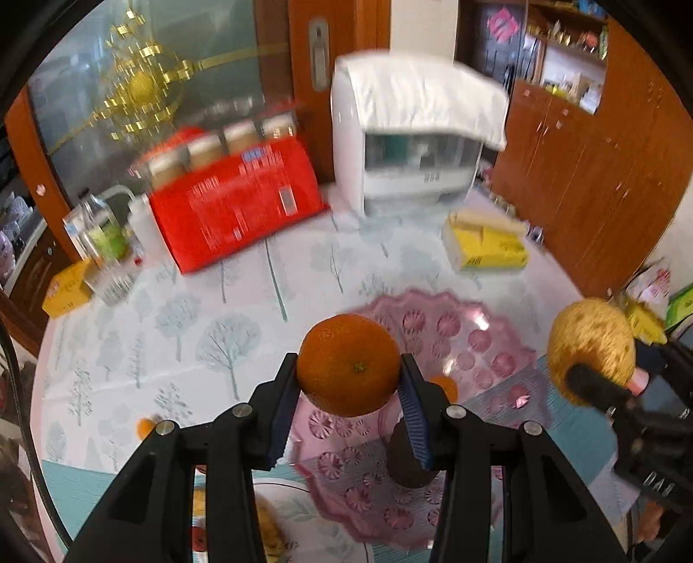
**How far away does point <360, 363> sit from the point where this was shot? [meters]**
Roughly 0.097 meters.

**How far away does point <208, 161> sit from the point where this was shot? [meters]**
Roughly 0.338 meters.

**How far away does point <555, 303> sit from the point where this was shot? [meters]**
Roughly 0.365 meters.

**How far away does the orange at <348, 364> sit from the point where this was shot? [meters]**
Roughly 0.096 meters.

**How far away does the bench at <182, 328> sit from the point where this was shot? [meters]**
Roughly 0.346 meters.

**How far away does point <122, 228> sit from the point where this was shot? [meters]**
Roughly 0.416 meters.

